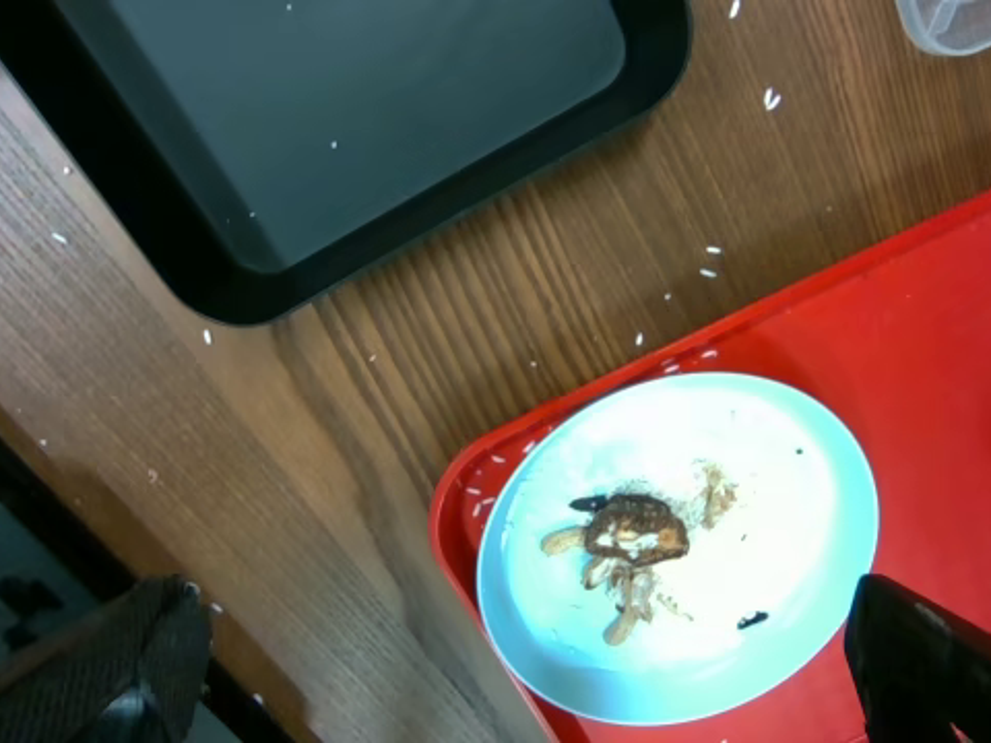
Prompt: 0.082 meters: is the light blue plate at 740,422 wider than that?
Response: Yes

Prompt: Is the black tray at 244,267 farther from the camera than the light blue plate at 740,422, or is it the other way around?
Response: Out of the black tray at 244,267 and the light blue plate at 740,422, the one further from the camera is the light blue plate.

